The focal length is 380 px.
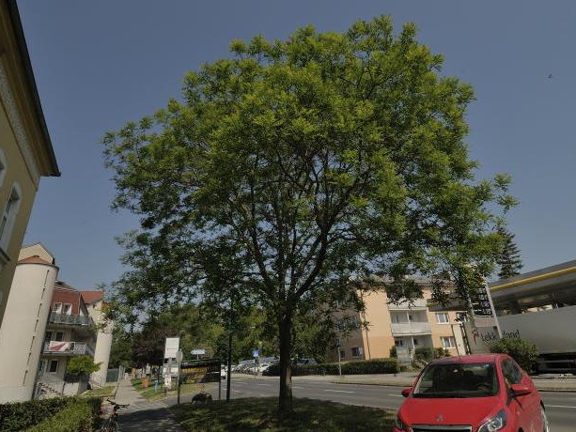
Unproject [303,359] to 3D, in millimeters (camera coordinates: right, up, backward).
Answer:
(2328, -19929, -52460)

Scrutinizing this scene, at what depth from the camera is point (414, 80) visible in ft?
31.3

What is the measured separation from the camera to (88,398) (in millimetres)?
15027

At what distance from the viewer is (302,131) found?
326 inches

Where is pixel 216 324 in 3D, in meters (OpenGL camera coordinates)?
(-2.92, -4.48, -15.73)

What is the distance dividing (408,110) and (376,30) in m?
2.51

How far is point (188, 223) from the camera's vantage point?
43.3 feet

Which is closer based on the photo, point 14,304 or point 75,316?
point 14,304

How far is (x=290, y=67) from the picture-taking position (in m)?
10.2

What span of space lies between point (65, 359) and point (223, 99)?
41574 mm

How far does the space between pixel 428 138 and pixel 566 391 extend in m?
15.0

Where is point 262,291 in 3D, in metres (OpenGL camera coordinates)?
(-0.81, -2.48, -12.43)

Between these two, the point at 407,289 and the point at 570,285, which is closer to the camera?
the point at 407,289

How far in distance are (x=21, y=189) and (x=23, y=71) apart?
3659mm

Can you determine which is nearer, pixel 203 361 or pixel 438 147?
pixel 438 147

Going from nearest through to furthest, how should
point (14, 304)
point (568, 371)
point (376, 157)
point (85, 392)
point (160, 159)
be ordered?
point (376, 157), point (160, 159), point (568, 371), point (14, 304), point (85, 392)

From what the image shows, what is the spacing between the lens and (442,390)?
6.42m

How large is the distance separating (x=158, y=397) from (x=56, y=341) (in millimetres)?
19359

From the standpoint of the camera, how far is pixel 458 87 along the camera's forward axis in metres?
10.8

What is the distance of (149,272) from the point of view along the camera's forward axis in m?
12.1

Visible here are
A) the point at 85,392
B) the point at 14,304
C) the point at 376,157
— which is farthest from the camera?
the point at 85,392

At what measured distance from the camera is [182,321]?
598 inches

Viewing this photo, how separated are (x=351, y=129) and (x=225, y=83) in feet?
15.9
